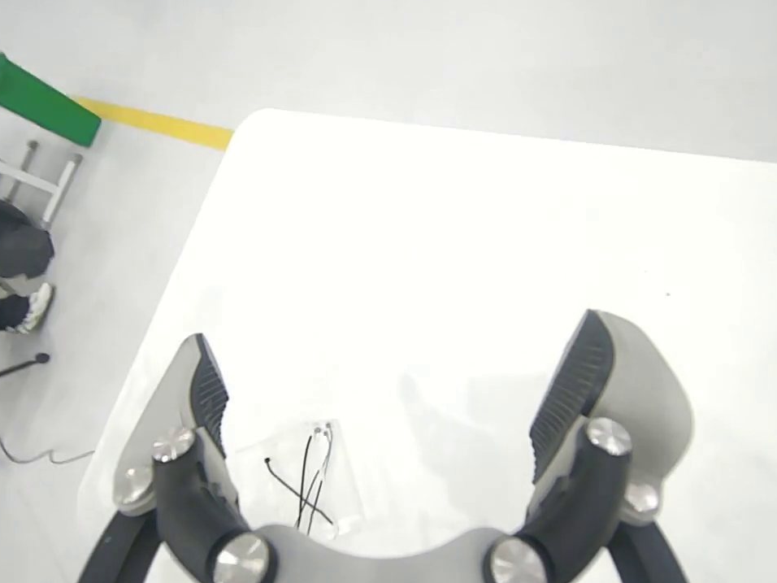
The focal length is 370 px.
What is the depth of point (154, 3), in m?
2.08
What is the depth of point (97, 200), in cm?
192.2
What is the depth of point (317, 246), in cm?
38.7
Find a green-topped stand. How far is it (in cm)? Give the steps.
Location: (35, 101)
Opposite edges: (26, 119), (44, 81)
Size in the image = √((44 - 26)² + (119 - 81)²) = 42 px
Actual size ≈ 21.3 cm
Depth = focal length × actual size / size in the image = 370 × 21.3 / 42 = 187.6 cm
